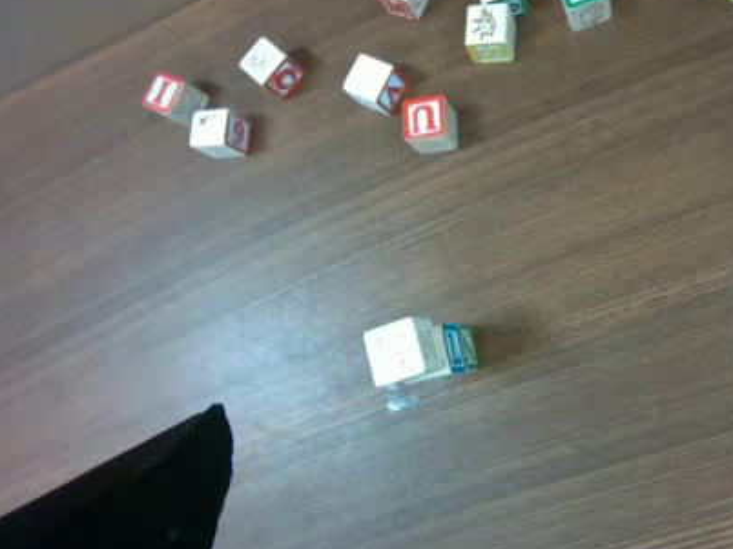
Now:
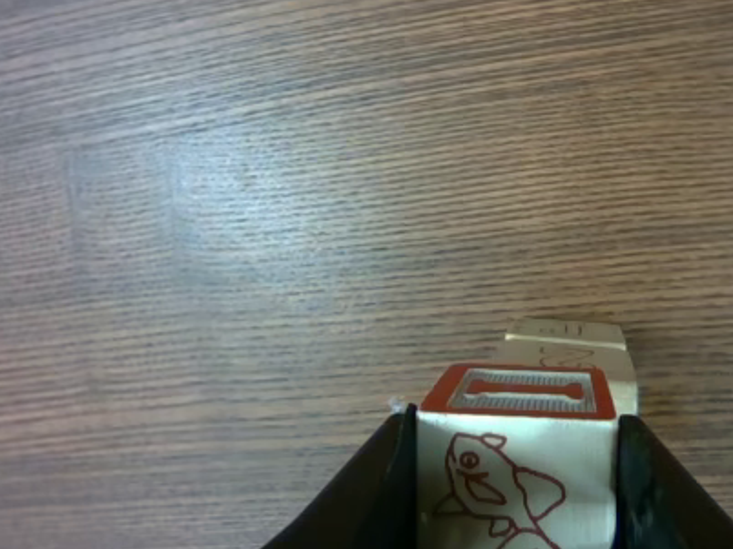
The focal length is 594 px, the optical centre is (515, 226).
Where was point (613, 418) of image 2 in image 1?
on the gripper
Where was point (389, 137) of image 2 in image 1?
[368, 275]
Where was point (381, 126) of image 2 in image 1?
[364, 271]
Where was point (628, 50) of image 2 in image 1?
[453, 215]
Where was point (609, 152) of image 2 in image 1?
[455, 257]
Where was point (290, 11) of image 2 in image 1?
[320, 235]
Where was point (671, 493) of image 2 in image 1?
on the gripper
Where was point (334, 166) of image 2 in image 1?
[348, 293]
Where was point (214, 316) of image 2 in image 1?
[308, 372]
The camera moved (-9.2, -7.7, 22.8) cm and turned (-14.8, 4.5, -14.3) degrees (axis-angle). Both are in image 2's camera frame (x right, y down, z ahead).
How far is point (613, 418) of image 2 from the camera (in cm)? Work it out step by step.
In image 1: it moves with the camera, so can't triangulate
Estimated depth ≈ 8.7 cm
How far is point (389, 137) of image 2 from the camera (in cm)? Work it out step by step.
In image 1: (368, 275)
Lens distortion: small
Without the rotation = (368, 275) rotated by (14.8, -4.5, 14.3) degrees = (326, 75)
Shift in x = 326 - 389 = -63 px
Pixels from centre = 326 - 515 = -189 px
Depth = (focal length * move right - pixels from centre * move ahead) / shift = (594 * (-9.2) - (-189) * 22.8) / (-63) = (-5464.8 - (-4309.2)) / (-63) = -1155.6 / (-63) = 18.3 cm
